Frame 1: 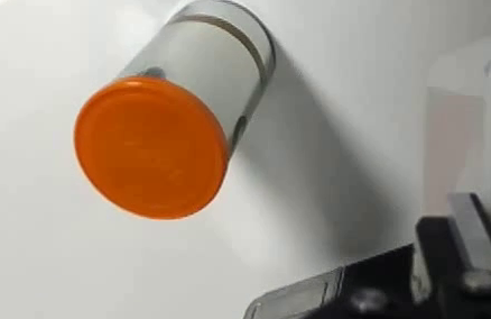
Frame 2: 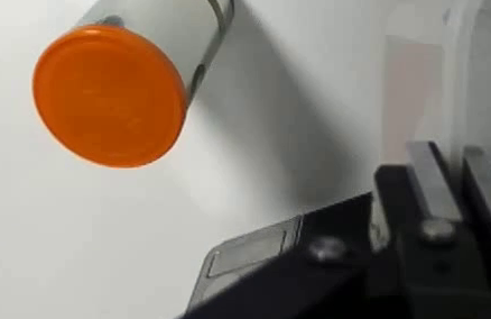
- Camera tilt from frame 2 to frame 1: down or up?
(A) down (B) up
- B
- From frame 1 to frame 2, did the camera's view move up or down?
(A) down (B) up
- A
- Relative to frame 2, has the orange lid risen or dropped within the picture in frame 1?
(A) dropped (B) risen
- A
